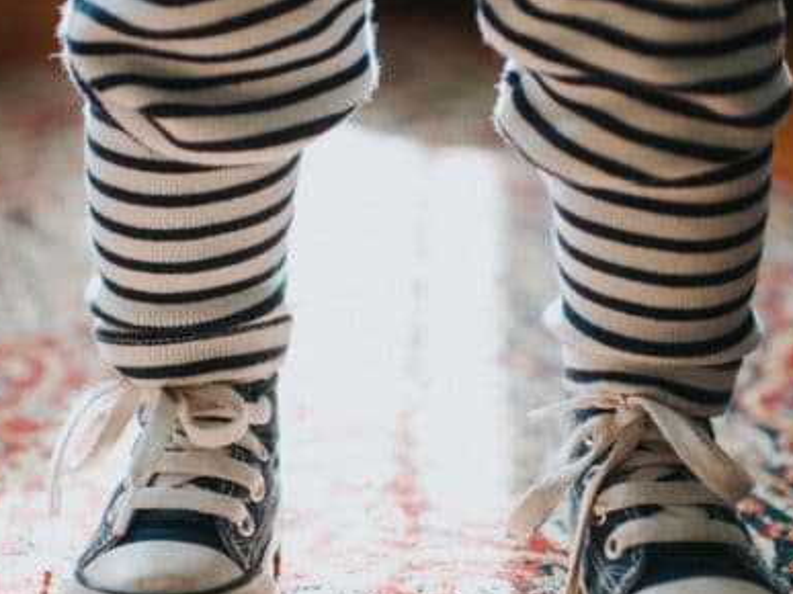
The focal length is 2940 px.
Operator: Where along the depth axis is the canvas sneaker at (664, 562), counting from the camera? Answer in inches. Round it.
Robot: Roughly 30 inches.
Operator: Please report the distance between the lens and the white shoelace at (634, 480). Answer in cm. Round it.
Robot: Roughly 78 centimeters.
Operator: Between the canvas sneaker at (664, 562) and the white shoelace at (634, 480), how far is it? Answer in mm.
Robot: Roughly 25 millimeters.
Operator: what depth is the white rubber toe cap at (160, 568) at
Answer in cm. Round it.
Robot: Roughly 78 centimeters.
